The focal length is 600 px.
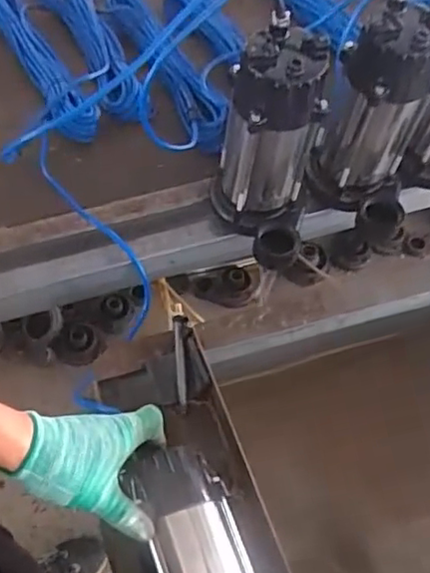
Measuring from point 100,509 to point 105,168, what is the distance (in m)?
0.532

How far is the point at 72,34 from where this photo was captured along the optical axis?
3.230ft

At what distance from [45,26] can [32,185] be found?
1.048ft

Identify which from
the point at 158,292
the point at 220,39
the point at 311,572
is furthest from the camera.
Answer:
the point at 158,292

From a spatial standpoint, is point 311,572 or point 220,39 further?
point 220,39

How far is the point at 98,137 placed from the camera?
0.865m

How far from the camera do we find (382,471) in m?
0.786

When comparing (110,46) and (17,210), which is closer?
(17,210)

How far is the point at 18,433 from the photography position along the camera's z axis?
441 mm

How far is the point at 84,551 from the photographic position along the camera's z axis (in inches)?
49.14

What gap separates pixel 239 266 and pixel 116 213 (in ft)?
2.959

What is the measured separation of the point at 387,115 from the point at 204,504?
0.504 m

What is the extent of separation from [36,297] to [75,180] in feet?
0.672

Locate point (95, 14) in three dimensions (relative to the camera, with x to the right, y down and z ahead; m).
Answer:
(-0.190, -0.412, 0.961)

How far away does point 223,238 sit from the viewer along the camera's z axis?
31.14 inches

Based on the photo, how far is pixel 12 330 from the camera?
4.851 feet

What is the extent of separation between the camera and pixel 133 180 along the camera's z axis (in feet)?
2.864

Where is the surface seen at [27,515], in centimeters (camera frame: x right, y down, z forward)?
(-43.6, 53.0, 131.1)

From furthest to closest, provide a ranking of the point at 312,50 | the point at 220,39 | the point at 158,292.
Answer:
the point at 158,292
the point at 220,39
the point at 312,50

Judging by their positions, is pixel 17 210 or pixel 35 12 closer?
pixel 17 210

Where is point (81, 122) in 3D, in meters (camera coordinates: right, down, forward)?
(-0.189, -0.222, 0.847)

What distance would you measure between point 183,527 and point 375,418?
37.3cm

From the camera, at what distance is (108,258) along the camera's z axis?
0.767 m
